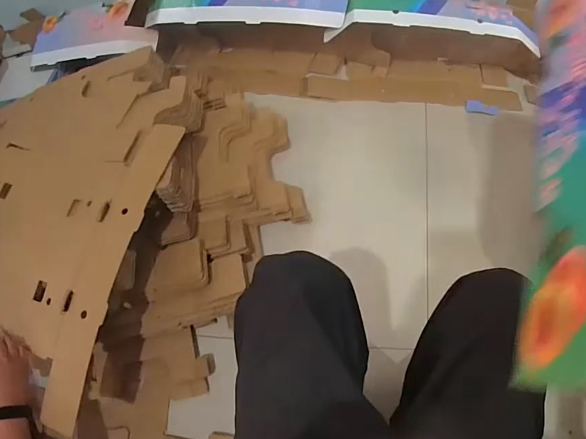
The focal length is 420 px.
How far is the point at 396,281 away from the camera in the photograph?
0.837m

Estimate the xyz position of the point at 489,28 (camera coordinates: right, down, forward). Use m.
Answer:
(0.398, -0.442, 0.788)

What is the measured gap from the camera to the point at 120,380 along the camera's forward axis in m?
0.786

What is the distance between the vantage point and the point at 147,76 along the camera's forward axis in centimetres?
89.7

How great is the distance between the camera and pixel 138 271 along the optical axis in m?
0.821

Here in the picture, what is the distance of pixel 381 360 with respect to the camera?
0.756 metres

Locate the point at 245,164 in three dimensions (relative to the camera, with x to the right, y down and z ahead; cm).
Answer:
(-10.8, -12.2, 92.2)

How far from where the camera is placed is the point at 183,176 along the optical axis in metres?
0.834

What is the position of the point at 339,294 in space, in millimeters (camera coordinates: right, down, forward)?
(47, 77, 426)

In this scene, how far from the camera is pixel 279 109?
1046 millimetres

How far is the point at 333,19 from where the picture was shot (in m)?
0.866

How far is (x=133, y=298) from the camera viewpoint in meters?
0.810
